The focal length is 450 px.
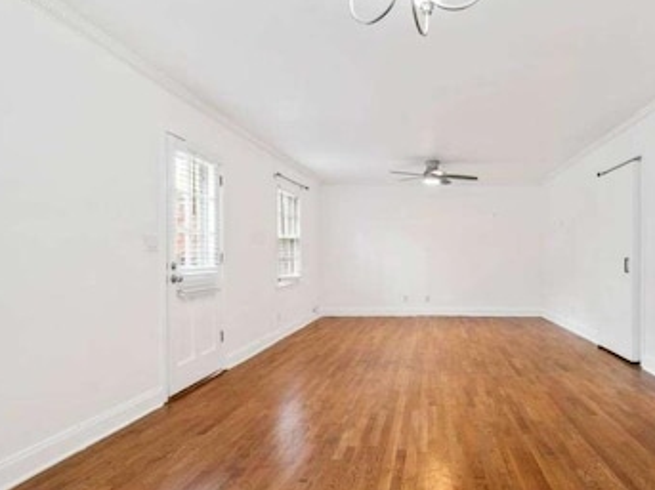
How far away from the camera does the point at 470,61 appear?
311 centimetres

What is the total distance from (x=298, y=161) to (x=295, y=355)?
2.98 m

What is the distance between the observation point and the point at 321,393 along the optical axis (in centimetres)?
392

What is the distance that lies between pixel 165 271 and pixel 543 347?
14.1 ft

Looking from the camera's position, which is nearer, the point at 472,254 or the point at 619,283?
the point at 619,283

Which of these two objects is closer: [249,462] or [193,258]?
[249,462]

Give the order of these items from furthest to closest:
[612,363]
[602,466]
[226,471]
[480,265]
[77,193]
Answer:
[480,265], [612,363], [77,193], [226,471], [602,466]

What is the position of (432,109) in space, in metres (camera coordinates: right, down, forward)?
(1.04, -1.30, 4.22)

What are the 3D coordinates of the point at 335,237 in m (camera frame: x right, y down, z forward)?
(0.27, -0.14, 9.02)

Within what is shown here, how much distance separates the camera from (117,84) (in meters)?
3.54

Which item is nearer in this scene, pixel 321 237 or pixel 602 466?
pixel 602 466

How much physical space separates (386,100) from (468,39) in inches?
51.9

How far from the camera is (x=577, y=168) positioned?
6079mm

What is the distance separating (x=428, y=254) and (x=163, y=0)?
6.60m

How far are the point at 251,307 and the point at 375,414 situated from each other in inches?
107

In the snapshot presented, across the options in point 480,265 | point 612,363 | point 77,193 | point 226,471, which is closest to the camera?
point 226,471

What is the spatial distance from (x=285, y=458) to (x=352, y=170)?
549cm

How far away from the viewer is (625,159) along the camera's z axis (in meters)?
4.41

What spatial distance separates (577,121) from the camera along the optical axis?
4.29 m

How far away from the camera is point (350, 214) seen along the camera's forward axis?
29.3ft

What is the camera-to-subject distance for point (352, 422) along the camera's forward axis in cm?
317

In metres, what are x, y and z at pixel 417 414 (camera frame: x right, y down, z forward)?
(0.68, 1.25, 3.20)

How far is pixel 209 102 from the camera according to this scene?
456 centimetres
